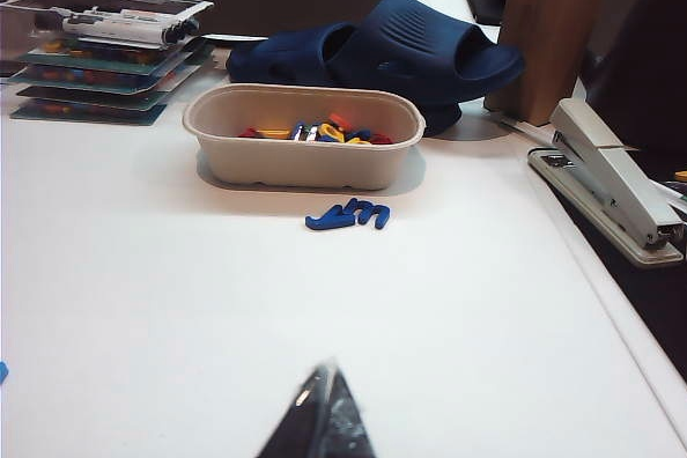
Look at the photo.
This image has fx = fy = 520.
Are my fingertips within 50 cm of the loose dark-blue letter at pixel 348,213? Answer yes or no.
yes
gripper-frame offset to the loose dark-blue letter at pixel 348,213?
left 1.7 cm, down 14.2 cm, forward 25.4 cm
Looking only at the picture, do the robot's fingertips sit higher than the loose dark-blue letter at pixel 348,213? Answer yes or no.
no
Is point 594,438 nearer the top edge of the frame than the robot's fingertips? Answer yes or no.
no
